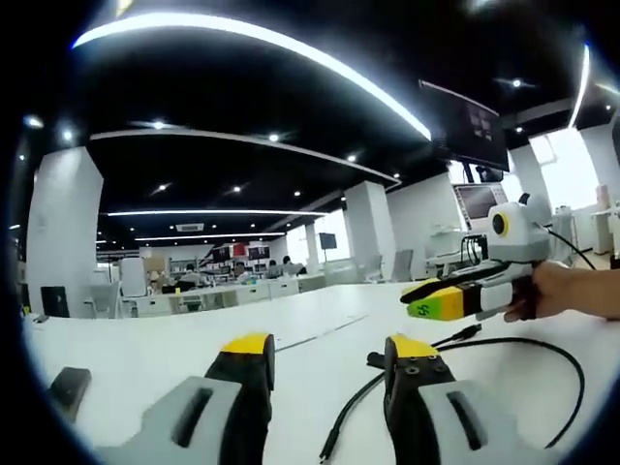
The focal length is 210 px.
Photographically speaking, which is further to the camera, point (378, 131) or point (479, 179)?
point (378, 131)

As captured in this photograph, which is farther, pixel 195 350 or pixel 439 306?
pixel 195 350

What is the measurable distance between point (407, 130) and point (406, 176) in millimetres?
2019

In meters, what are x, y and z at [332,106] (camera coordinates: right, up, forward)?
(0.091, 1.815, 2.387)

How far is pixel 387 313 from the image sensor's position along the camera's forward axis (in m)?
0.483

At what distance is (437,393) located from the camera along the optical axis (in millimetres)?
45

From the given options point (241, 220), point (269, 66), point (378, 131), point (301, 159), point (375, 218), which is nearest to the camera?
point (269, 66)

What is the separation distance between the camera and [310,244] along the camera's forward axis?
5.552m

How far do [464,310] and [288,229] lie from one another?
5.736 meters

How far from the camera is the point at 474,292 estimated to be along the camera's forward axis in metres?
0.135

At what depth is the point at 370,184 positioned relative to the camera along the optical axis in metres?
4.746

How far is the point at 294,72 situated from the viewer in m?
1.710

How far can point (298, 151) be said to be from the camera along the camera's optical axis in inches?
123.89

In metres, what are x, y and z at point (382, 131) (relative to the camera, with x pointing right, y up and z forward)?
(0.957, 1.831, 3.067)

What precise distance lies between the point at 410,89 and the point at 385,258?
10.948ft

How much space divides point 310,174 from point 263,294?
116.10 inches

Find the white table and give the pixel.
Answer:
(145, 349)

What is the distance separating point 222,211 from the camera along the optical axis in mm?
4737
